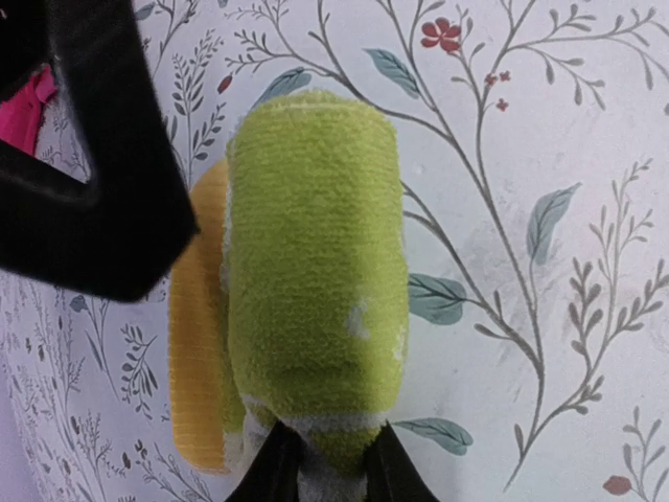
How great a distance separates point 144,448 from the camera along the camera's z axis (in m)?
0.159

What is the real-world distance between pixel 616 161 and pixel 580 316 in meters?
0.047

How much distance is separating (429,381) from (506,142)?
7.7 cm

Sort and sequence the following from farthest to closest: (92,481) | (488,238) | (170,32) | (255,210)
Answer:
(92,481)
(170,32)
(488,238)
(255,210)

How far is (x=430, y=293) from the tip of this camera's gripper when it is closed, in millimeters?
49

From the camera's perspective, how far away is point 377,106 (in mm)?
114

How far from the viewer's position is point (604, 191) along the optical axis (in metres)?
0.083

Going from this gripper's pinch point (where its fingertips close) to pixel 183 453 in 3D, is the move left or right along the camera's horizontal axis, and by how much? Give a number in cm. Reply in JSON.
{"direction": "left", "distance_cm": 5.5}

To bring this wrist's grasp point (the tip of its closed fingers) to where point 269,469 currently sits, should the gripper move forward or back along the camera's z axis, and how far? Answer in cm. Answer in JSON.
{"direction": "back", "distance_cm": 3.0}

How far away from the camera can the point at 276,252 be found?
0.069 meters

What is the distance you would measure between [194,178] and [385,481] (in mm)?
136

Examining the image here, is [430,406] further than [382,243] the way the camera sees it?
Yes

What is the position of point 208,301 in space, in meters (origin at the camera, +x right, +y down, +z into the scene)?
(-0.039, 0.018, 0.109)

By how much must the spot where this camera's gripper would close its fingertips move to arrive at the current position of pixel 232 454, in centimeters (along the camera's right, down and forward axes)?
(-3.6, 2.3, 1.6)

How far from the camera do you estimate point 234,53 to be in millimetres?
143

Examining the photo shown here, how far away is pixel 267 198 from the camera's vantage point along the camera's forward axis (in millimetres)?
69

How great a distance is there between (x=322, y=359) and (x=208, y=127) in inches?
4.69

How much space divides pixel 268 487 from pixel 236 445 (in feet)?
0.198

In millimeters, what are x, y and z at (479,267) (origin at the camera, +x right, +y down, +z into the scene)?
(43, 6, 98)

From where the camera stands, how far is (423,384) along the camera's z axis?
103 mm

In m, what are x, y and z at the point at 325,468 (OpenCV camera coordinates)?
(-0.001, 0.051, 0.071)

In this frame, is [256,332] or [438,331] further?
[438,331]

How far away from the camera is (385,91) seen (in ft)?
0.370

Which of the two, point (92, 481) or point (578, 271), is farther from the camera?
point (92, 481)

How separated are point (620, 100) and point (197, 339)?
0.156m

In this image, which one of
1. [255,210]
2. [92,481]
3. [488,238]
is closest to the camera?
[255,210]

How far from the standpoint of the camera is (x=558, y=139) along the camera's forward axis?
0.292 feet
